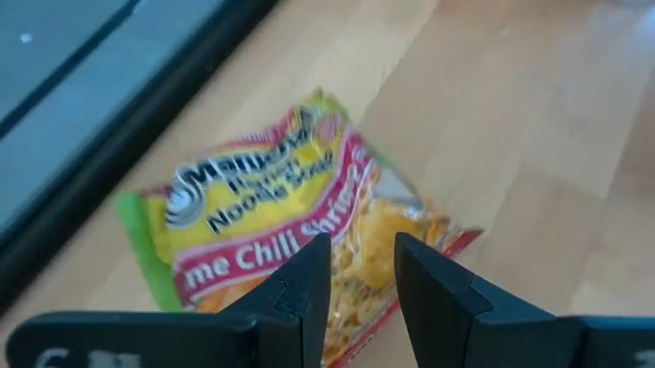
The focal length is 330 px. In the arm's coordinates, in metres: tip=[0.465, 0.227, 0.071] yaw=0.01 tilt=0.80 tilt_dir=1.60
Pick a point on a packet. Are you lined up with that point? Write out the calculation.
Packet: at (297, 182)
Spot straight below the gripper: (357, 267)
Offset right in the image ≈ -0.028 m
Offset up in the image ≈ 0.041 m
Image right, in the arm's axes = (cos(yaw), sin(yaw)) = (cos(0.01), sin(0.01)) = (1.000, 0.010)
Image up, in the arm's axes = (-sin(yaw), cos(yaw)) = (-0.010, 1.000)
Move = offset right · image right + offset up · image up = -0.028 · (1.000, 0.010) + 0.041 · (-0.010, 1.000) = (-0.028, 0.041) m
Target = tip + move = (0.465, 0.227) + (-0.028, 0.041) = (0.437, 0.268) m
Length of the move = √((-0.028)² + 0.041²) = 0.050 m
Lined up (within 0.02 m)? 0.050 ≥ 0.02, so no
